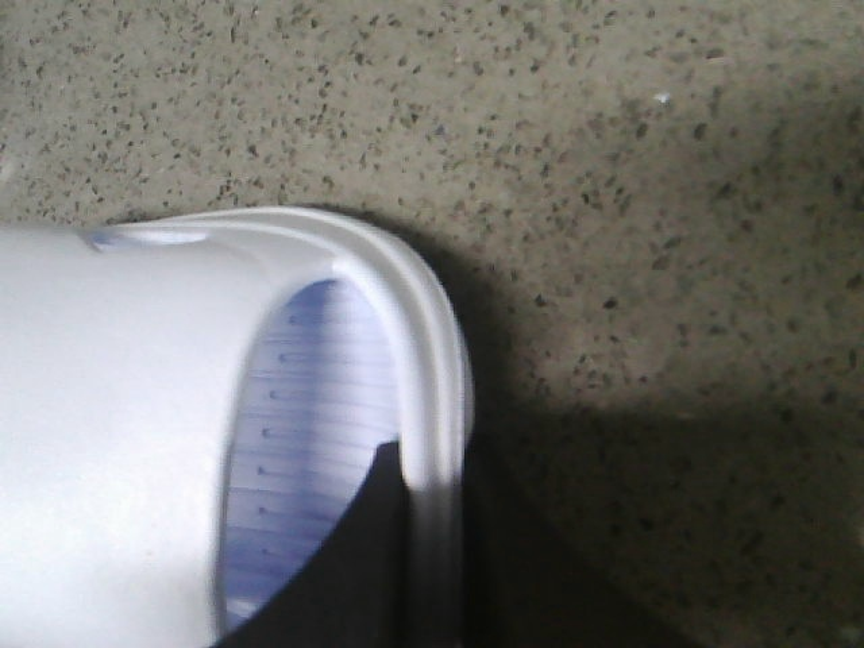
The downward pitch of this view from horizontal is 63°.
